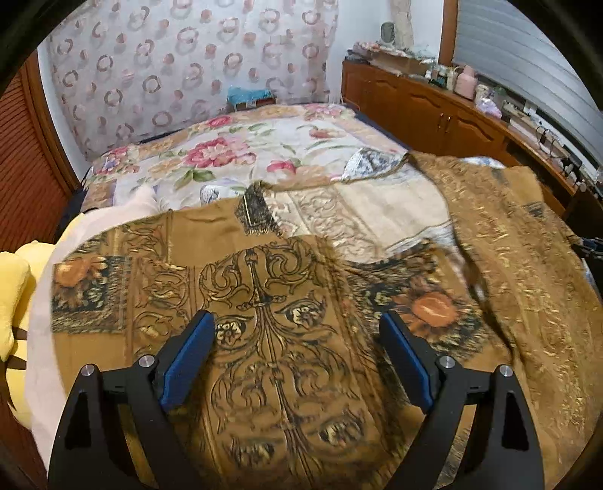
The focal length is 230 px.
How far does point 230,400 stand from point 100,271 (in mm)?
104

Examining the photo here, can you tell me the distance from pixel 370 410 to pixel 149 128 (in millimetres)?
1979

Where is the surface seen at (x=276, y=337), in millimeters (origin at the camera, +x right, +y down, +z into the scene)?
(-11, 45, 123)

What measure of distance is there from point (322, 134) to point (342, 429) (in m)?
0.98

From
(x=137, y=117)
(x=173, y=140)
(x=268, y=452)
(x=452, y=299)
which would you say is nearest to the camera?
(x=268, y=452)

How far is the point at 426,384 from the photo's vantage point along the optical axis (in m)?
0.06

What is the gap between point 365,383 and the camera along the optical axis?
0.11 metres

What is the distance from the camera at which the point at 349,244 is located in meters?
0.16

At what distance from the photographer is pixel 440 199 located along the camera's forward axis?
20.0 cm

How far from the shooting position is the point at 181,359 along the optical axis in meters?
0.07

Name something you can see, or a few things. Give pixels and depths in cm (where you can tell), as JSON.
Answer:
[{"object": "floral cover", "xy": [241, 150], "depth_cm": 77.8}, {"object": "yellow plush", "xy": [15, 294]}, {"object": "bed", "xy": [264, 139], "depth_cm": 83.7}, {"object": "wooden cabinet", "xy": [426, 109], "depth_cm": 108.6}]

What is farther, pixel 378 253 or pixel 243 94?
pixel 243 94

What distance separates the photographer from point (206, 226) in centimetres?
15.5

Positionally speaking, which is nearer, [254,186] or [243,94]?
[254,186]

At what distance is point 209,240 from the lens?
150 millimetres

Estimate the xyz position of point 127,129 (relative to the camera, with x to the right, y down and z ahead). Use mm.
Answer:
(-1268, -951, 1236)

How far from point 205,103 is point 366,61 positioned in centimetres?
129.8

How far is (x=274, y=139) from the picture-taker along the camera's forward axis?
0.84m
